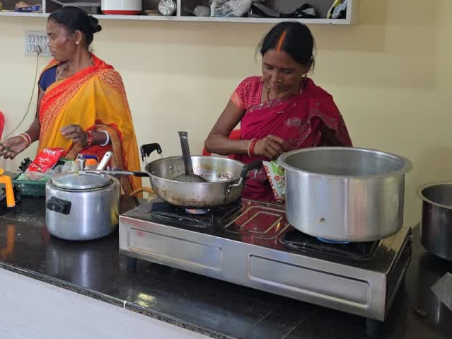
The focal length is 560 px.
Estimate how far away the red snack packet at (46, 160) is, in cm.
190.4
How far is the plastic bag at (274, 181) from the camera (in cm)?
151.1
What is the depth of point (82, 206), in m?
1.406
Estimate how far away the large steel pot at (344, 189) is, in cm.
103.0
